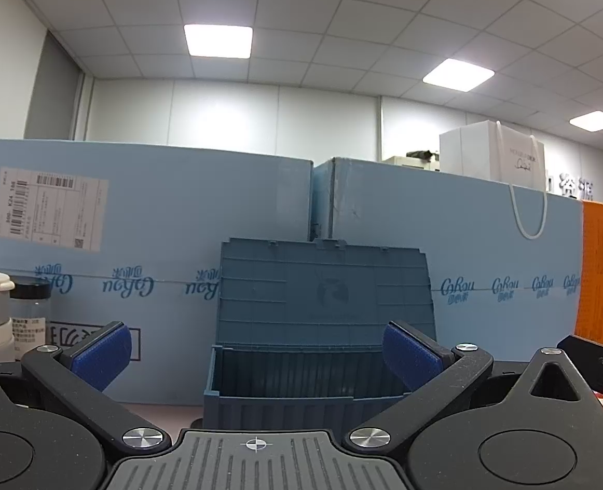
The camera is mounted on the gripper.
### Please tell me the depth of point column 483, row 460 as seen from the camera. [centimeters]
It's roughly 5.4 centimeters from the lens.

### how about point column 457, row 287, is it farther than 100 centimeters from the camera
nope

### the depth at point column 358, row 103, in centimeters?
About 416.2 centimeters from the camera.

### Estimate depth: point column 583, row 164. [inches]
185.2 inches from the camera.

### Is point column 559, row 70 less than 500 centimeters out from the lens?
yep

